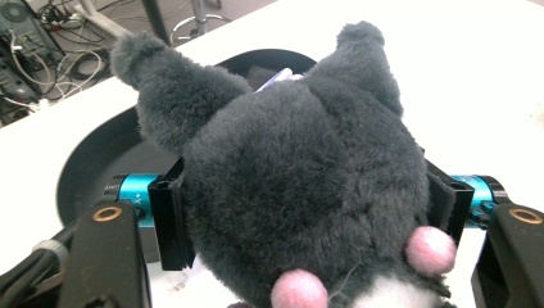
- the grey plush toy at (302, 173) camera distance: 6.6 centimetres
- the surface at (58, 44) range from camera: 132.6 centimetres
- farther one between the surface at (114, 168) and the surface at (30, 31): the surface at (30, 31)
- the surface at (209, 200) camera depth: 7.2 centimetres
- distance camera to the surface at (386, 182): 6.8 centimetres
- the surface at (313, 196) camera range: 6.6 centimetres
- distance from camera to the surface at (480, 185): 8.6 centimetres
